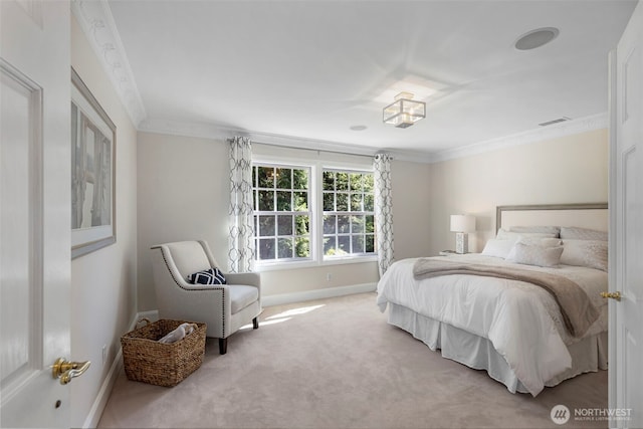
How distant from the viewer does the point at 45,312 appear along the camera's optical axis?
69cm

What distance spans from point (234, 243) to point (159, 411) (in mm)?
2225

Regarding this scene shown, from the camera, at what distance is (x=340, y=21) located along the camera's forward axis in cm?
187

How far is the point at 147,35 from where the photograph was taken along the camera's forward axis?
201 centimetres

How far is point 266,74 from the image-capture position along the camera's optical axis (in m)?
2.55

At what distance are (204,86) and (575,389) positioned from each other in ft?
12.8

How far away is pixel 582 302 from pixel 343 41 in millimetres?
2707

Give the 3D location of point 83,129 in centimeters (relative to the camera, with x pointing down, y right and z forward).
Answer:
(-48, -134, 172)

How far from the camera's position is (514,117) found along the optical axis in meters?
3.62

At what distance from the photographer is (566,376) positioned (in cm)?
238

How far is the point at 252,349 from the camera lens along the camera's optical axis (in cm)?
297

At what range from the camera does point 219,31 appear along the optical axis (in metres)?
1.97

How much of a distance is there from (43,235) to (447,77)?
2839 millimetres

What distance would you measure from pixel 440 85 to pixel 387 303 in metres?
2.41

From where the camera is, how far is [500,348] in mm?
2148

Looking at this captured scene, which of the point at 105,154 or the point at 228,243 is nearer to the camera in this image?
the point at 105,154

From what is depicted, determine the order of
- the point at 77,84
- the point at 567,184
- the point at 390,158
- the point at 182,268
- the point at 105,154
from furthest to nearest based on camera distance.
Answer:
the point at 390,158 > the point at 567,184 > the point at 182,268 > the point at 105,154 > the point at 77,84

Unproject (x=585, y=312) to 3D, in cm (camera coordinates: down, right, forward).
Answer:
(78, 208, 240)

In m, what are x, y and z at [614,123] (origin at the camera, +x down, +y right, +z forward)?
(-0.43, 1.38, 1.43)

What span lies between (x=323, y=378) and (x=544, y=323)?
5.55 ft

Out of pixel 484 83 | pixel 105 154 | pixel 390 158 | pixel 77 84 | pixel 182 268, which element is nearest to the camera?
pixel 77 84

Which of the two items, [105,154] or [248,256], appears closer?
[105,154]
